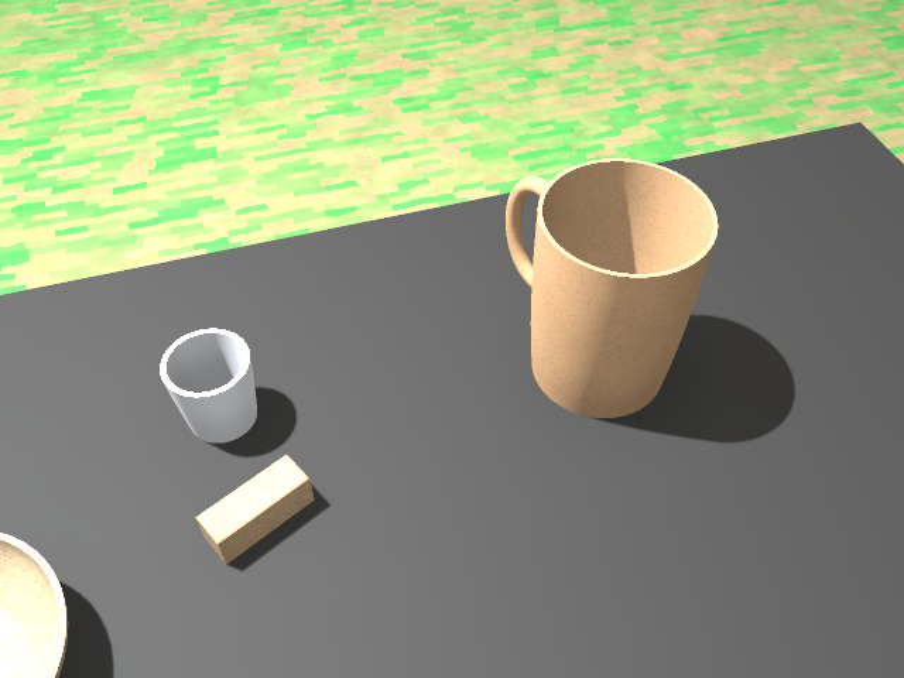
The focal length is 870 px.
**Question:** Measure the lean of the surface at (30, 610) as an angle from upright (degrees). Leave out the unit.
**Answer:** 47

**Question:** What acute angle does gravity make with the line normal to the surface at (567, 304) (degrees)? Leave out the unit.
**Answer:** 89

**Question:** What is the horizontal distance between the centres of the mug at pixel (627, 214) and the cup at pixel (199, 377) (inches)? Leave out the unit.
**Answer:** 9

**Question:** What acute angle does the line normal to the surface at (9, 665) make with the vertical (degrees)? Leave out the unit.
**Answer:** 0

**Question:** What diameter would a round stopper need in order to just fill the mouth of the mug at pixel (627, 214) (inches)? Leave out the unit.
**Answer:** 3

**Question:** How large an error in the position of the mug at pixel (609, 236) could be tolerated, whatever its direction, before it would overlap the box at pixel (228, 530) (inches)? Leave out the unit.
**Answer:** 6

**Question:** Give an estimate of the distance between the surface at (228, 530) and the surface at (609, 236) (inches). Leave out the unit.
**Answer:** 11

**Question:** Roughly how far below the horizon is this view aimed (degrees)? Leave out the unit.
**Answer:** 49

